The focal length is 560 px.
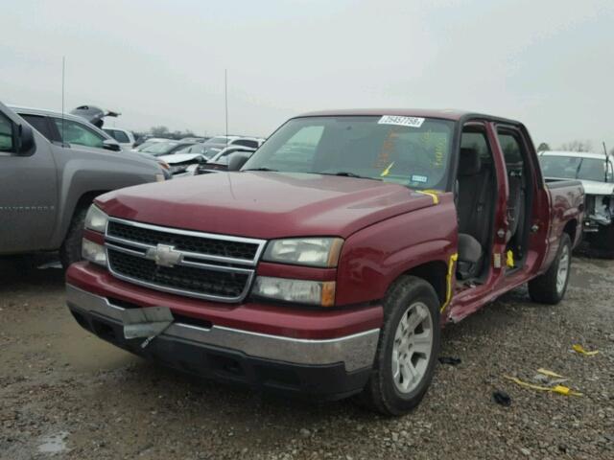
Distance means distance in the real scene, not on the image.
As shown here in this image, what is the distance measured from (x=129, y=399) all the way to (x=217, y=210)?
1316mm

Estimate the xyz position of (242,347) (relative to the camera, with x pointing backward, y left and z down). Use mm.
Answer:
(-2525, 290, 527)

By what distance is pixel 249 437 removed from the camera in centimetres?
287

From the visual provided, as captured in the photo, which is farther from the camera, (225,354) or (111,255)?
(111,255)

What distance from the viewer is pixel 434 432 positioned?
9.86 feet

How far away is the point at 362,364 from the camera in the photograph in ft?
8.67

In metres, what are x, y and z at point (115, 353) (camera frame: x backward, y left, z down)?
(-3.92, 1.33, 0.86)

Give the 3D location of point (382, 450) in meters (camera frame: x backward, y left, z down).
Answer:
(-2.80, -0.37, 1.10)

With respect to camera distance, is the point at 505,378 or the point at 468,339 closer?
the point at 505,378

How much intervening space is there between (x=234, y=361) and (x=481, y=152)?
2765 millimetres

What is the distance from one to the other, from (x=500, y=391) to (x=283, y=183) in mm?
1880

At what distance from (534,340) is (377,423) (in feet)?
7.33

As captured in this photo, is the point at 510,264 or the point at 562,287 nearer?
the point at 510,264

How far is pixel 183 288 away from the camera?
2756 mm

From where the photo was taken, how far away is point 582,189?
636cm

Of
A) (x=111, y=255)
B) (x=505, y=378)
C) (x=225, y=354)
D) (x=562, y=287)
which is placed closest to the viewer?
(x=225, y=354)

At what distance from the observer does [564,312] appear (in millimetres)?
5664

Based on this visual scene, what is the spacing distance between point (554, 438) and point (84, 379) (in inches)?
108

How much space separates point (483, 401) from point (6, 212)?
4090 mm

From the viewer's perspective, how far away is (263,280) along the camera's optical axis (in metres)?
2.56

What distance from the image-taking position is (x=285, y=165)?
162 inches

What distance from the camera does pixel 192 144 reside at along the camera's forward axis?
20750 mm

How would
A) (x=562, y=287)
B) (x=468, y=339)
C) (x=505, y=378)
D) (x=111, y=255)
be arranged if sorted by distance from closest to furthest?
(x=111, y=255), (x=505, y=378), (x=468, y=339), (x=562, y=287)
